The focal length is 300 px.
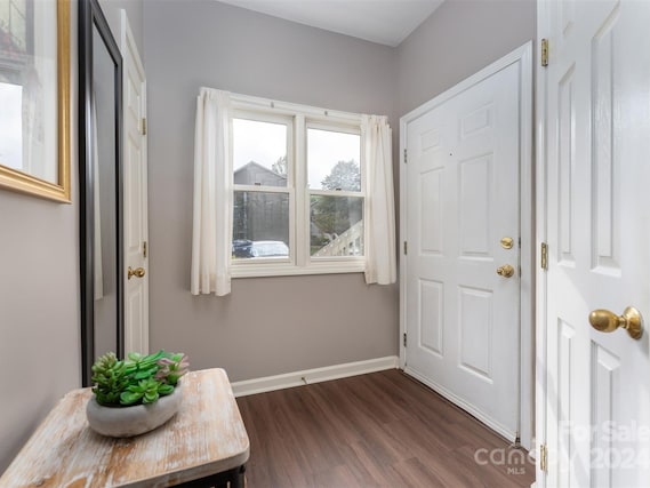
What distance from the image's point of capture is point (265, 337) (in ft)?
7.11

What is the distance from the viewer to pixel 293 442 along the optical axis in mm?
1619

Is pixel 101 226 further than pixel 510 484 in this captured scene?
No

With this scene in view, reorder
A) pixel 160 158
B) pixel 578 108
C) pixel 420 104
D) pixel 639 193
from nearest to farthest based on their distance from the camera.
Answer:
pixel 639 193, pixel 578 108, pixel 160 158, pixel 420 104

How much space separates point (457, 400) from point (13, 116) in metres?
2.41

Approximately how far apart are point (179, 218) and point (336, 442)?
1.63 meters

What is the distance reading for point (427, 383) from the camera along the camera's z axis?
2.24 meters

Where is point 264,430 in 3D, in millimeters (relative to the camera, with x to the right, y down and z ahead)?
(-354, 1072, 1721)

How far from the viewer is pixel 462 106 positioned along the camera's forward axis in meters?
1.95

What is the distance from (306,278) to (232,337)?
68cm

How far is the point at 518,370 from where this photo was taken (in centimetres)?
166

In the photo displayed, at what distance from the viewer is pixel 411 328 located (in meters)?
2.43

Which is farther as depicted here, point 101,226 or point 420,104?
point 420,104

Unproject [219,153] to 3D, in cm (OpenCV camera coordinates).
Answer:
(-69, -59, 194)

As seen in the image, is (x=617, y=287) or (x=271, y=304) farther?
(x=271, y=304)

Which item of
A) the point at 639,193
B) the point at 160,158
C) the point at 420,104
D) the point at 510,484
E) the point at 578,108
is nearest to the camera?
the point at 639,193

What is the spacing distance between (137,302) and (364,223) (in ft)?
5.48

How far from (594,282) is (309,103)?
2033 millimetres

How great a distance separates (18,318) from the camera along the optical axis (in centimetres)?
57

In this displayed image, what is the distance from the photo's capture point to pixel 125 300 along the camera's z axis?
1.34m

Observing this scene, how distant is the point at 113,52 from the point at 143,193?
0.84m

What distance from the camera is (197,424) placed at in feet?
1.96

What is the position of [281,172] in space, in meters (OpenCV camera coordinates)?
(-0.34, -0.54, 2.27)
